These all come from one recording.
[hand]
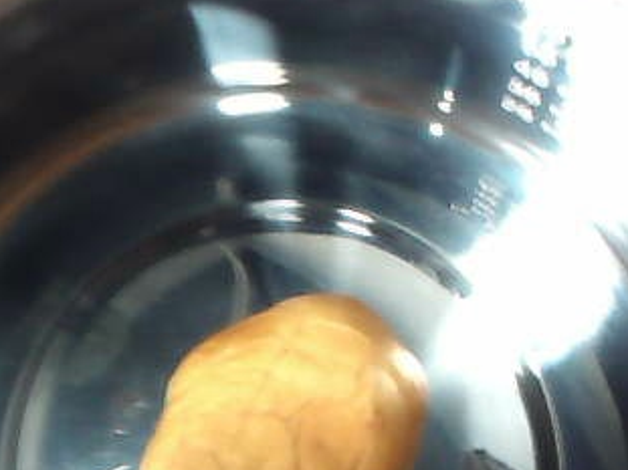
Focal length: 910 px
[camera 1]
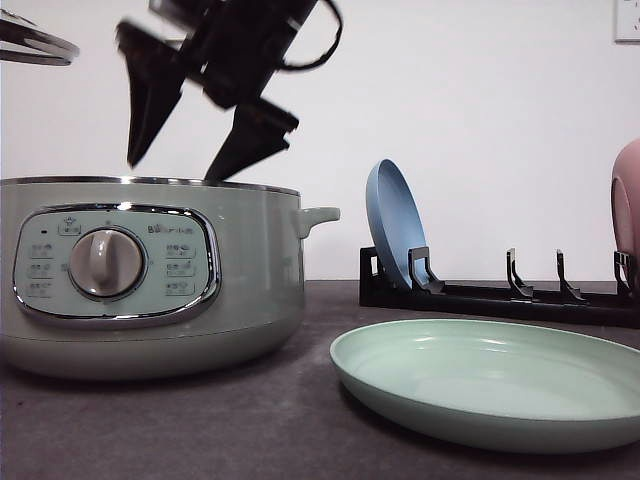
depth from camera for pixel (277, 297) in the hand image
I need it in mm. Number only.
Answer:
240
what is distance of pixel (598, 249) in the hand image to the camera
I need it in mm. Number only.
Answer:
211
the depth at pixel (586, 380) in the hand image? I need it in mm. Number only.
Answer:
220
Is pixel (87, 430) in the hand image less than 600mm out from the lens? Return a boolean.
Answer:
true
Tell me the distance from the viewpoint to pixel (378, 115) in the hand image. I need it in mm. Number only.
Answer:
223
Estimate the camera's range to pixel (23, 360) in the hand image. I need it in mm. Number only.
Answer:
235
